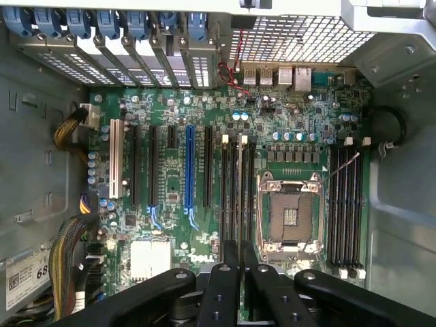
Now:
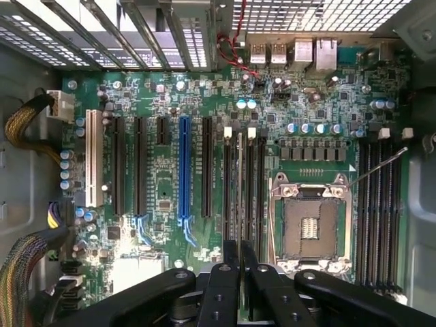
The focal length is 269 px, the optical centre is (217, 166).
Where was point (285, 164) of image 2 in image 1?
[270, 165]
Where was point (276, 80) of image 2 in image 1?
[264, 98]
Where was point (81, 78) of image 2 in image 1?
[105, 93]
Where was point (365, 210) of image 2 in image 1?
[334, 202]
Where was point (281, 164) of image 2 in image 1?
[268, 165]
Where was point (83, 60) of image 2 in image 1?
[108, 79]
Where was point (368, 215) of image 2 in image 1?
[337, 206]
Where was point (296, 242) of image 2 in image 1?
[279, 228]
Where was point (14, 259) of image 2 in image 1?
[64, 234]
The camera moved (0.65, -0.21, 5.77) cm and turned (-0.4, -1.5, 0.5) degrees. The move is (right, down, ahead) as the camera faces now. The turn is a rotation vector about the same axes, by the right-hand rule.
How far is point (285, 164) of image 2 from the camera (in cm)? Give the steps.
In image 1: (270, 165)
Lens distortion: small
Without the rotation = (270, 165) rotated by (0.4, 1.5, -0.5) degrees = (277, 163)
Shift in x = 277 - 285 = -8 px, too small to triangulate
Estimated depth ≈ 24.7 cm
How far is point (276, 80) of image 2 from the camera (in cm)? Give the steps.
In image 1: (264, 98)
Lens distortion: small
Without the rotation = (264, 98) rotated by (0.4, 1.5, -0.5) degrees = (271, 95)
Shift in y = 95 - 80 = 15 px
Pixels from centre = 95 - 166 = -71 px
Depth = (focal length * move down - pixels from centre * move ahead) / shift = (269 * (-0.21) - (-71) * 5.77) / 15 = (-56.49 - (-409.67)) / 15 = 353.18 / 15 = 23.5 cm
